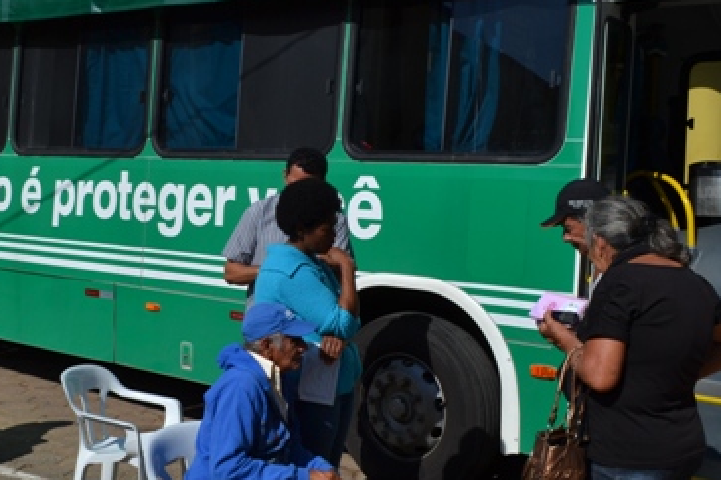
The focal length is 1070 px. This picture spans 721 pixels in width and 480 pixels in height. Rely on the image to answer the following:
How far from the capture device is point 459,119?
219 inches

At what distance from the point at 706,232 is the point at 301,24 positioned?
2.49m

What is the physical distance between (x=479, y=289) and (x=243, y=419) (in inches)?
86.7

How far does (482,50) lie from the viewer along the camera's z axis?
551 cm

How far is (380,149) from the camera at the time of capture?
5857 millimetres

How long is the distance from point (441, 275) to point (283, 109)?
1455 millimetres

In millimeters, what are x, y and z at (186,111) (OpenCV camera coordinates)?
(-1110, -821, 6749)

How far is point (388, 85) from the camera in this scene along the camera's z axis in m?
5.84

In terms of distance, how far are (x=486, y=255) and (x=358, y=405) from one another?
1.15 metres

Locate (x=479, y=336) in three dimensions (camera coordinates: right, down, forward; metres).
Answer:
(0.61, 0.50, 5.63)

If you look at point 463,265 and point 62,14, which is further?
point 62,14

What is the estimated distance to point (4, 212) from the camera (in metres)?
7.89

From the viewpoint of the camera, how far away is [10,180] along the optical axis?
784 cm

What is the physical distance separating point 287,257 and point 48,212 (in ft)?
13.0

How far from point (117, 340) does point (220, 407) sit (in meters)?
3.82

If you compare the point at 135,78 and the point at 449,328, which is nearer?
the point at 449,328

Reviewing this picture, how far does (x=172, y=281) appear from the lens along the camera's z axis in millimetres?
6751

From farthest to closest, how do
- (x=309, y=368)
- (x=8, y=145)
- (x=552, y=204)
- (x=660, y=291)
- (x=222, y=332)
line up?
(x=8, y=145) → (x=222, y=332) → (x=552, y=204) → (x=309, y=368) → (x=660, y=291)

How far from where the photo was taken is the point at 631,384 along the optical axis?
10.6 ft

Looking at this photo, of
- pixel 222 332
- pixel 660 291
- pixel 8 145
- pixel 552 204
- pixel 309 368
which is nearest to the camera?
pixel 660 291

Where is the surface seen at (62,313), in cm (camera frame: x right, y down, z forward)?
(-215, 53, 754)

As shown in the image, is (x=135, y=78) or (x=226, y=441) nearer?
(x=226, y=441)

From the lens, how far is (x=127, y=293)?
7053 mm
